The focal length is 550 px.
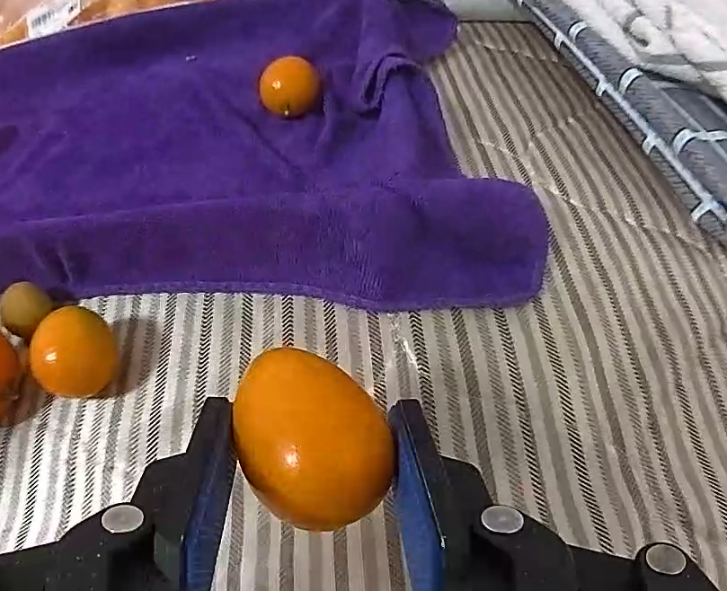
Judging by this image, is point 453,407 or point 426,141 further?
point 426,141

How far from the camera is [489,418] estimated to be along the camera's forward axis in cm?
17.9

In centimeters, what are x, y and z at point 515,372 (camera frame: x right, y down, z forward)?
(5.4, 2.7, 18.9)

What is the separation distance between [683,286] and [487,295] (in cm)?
8.9

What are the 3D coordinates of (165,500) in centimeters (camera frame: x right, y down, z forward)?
(-3.0, 3.3, 7.9)

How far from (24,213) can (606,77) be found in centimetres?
31.2

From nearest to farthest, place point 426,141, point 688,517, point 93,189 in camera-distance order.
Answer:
point 688,517, point 426,141, point 93,189

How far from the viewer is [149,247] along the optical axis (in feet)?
0.662

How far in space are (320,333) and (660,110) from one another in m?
0.189

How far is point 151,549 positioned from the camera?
0.233 feet

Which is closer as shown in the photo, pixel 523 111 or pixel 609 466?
pixel 609 466

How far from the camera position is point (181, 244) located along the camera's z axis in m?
0.201

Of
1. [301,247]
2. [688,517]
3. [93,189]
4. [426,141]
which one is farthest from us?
[93,189]

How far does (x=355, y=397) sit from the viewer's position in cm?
10.6

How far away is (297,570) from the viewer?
15.0cm

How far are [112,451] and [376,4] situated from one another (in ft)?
0.899

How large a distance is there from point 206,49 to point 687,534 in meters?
0.364

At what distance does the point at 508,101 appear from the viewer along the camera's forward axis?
0.952ft

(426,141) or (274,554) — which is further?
(426,141)

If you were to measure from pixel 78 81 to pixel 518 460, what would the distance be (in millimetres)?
353

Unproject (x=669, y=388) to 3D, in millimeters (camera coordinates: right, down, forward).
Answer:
(113, 35, 180)

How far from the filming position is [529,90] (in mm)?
297

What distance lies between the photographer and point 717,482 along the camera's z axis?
15.5 cm
